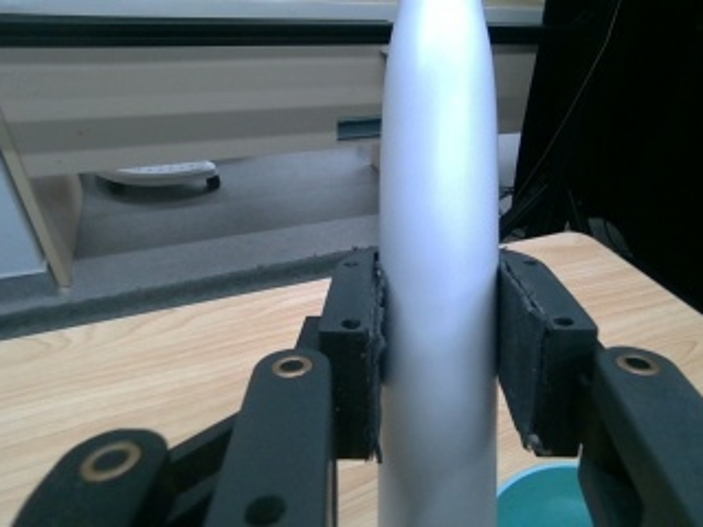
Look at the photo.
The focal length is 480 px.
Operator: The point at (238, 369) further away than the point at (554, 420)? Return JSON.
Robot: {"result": true}
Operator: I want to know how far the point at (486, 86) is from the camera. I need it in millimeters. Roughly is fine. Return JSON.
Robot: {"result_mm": 92}
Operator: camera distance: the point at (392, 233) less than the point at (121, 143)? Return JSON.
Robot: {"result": true}
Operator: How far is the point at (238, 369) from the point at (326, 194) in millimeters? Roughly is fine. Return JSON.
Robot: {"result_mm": 1604}
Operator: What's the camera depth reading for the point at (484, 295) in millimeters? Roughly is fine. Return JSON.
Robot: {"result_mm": 93}
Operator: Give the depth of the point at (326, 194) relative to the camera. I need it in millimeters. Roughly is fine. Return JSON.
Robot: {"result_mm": 1906}
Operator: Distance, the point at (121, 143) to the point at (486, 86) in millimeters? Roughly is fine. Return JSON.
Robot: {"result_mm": 1316}
